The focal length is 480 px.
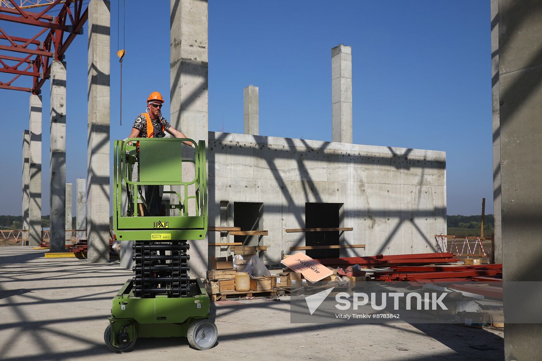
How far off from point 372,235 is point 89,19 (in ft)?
48.7

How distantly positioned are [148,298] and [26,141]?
37.3 m

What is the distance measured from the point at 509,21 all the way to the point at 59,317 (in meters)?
7.87

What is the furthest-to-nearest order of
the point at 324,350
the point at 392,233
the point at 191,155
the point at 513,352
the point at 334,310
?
the point at 392,233
the point at 191,155
the point at 334,310
the point at 324,350
the point at 513,352

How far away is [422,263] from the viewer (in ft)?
52.3

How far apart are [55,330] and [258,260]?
542cm

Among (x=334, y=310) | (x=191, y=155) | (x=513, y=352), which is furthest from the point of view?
(x=191, y=155)

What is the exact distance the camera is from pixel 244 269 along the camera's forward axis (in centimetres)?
1159

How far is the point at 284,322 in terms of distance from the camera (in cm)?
782

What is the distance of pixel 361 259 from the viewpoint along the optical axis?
50.1 ft

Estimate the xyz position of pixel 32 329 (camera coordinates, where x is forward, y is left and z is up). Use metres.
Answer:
(7.25, 3.58, -2.23)

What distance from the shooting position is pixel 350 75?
23.7 m

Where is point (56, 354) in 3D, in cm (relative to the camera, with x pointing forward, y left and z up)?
(589, 262, -212)

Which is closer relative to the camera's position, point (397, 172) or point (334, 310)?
point (334, 310)

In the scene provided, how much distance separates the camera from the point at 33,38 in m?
28.2

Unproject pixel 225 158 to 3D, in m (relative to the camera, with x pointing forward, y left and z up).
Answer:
(16.52, 1.57, 0.76)

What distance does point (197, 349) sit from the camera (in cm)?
618

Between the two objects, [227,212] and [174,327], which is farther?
[227,212]

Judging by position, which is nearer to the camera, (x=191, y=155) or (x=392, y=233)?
(x=191, y=155)

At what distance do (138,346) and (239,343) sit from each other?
4.38 feet

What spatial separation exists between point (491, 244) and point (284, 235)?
8.04 m

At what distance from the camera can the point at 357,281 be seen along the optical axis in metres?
11.4

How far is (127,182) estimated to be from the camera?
20.2 feet
